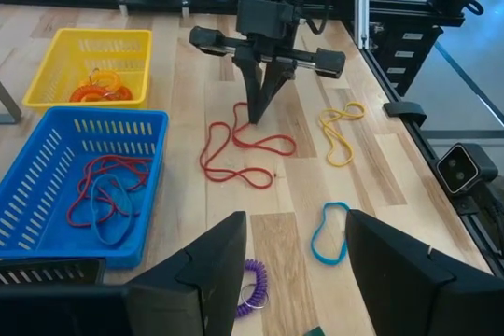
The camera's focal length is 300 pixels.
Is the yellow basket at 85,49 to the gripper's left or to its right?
left
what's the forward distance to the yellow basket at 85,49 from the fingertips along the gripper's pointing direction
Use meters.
0.328 m
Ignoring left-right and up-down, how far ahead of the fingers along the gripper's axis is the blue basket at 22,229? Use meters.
0.116 m
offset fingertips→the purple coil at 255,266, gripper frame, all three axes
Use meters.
left by 0.026 m, down by 0.116 m, forward by 0.126 m
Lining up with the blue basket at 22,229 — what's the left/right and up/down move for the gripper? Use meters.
left by 0.215 m, down by 0.073 m
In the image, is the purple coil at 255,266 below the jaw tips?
yes
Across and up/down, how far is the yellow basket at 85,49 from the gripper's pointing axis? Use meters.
left by 0.258 m, up by 0.071 m
